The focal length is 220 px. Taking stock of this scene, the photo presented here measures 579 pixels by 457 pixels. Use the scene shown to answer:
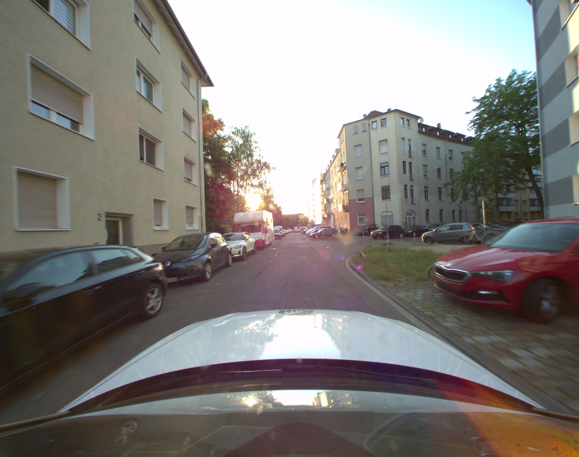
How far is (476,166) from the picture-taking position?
21.1m

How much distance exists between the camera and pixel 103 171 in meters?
7.93

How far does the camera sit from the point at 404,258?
811cm

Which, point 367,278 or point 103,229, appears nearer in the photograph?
point 367,278

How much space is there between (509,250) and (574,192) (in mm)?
12019

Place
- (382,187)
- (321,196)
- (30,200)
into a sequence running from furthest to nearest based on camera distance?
1. (321,196)
2. (382,187)
3. (30,200)

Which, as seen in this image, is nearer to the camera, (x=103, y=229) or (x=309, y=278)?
(x=309, y=278)

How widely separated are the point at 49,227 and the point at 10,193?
4.63 feet

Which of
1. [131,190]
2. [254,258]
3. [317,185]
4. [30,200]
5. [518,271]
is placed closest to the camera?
[518,271]

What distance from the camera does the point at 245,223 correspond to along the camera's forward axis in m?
16.9

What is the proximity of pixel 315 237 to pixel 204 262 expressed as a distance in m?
25.8

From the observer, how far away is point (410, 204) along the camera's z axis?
3162 centimetres

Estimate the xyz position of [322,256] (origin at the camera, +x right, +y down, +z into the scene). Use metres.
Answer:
(1.53, 1.57, 11.70)

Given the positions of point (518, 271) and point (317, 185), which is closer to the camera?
point (518, 271)

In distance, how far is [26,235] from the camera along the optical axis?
555cm

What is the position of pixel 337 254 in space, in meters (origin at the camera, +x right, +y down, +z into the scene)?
(2.48, 1.55, 12.22)

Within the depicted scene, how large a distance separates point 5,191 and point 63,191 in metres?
1.52

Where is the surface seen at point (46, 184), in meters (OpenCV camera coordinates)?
(-7.19, -1.23, 6.30)

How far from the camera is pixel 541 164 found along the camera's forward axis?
12597 mm

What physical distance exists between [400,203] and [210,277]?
99.0ft

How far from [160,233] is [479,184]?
2423cm

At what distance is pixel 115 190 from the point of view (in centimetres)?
837

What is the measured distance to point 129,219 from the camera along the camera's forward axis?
9.15 meters
